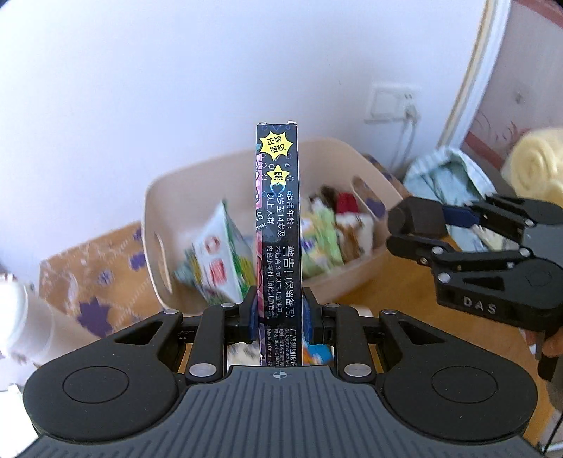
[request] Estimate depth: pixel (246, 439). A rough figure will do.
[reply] Somewhere near 4 cm.
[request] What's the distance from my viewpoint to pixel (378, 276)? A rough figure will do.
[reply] Looks like 40 cm.
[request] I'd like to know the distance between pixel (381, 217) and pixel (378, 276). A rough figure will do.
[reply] It comes to 10 cm.
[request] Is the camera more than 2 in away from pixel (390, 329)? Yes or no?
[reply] Yes.
